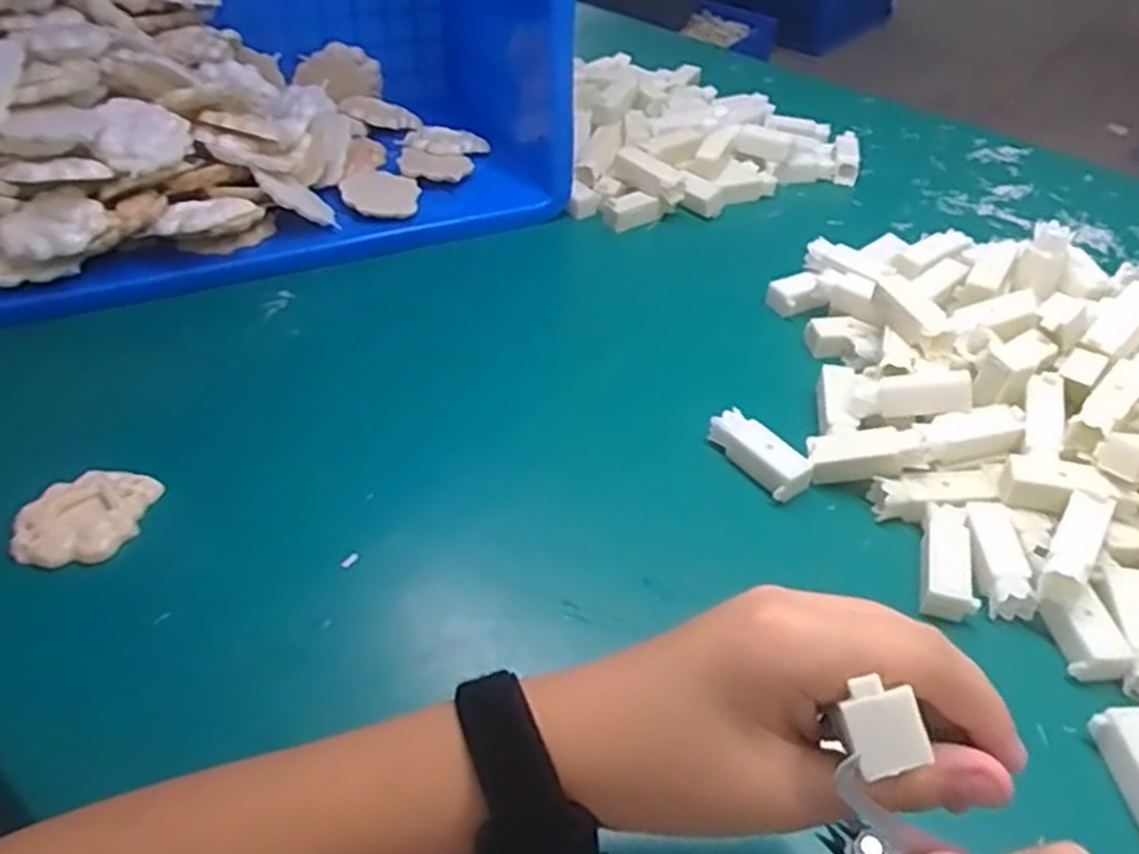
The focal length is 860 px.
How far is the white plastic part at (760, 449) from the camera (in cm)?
48.0
